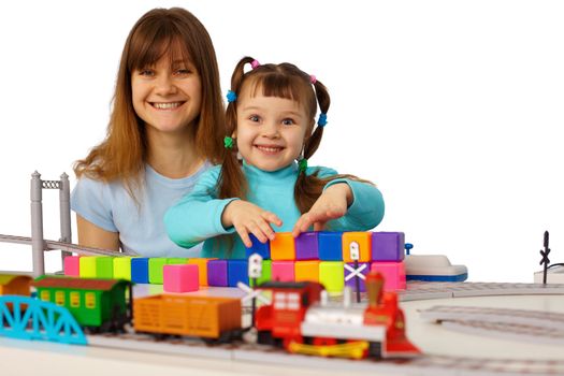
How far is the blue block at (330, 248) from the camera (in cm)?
226.6
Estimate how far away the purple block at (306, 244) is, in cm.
229.1
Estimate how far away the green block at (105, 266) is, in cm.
252.1
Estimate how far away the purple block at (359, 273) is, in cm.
224.2
